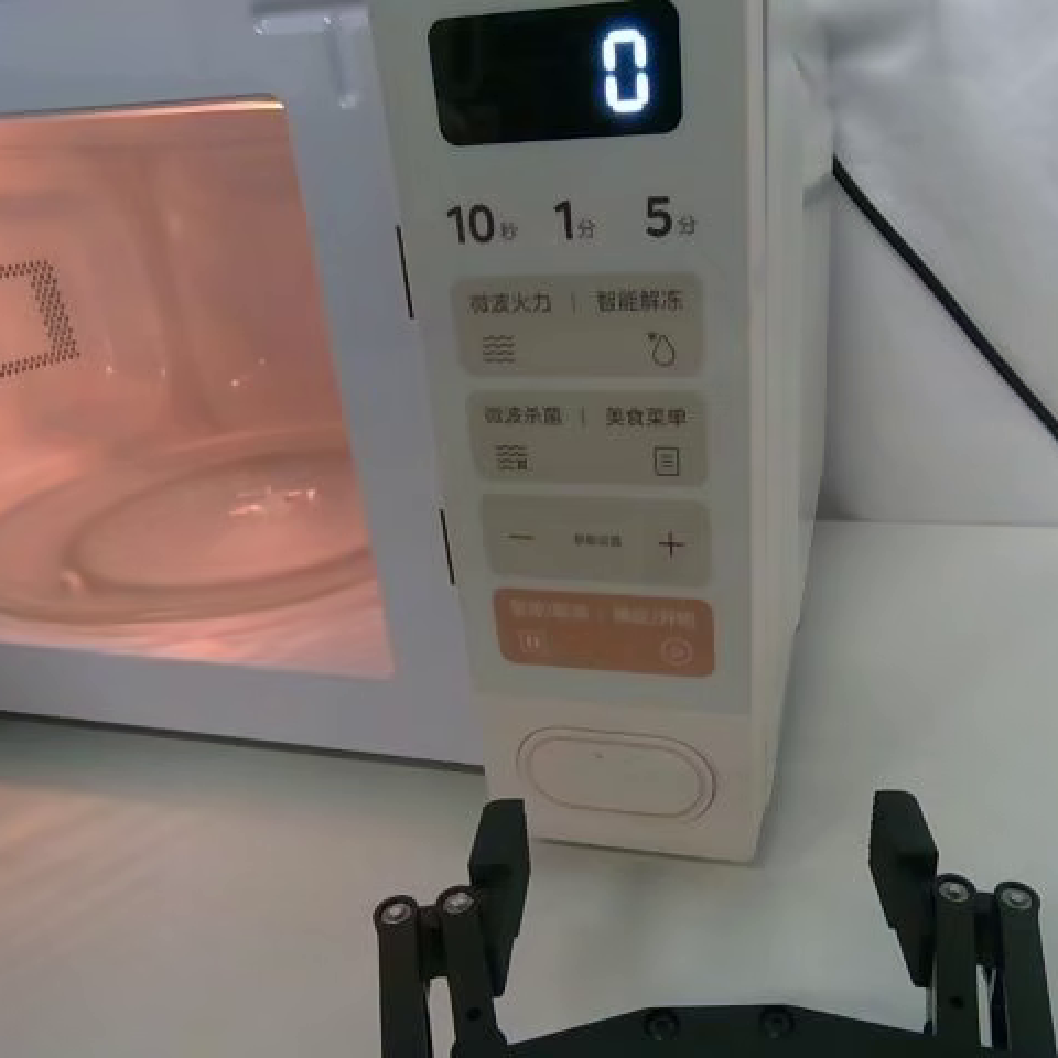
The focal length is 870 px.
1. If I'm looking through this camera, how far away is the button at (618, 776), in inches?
9.7 in
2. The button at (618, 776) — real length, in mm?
57 mm
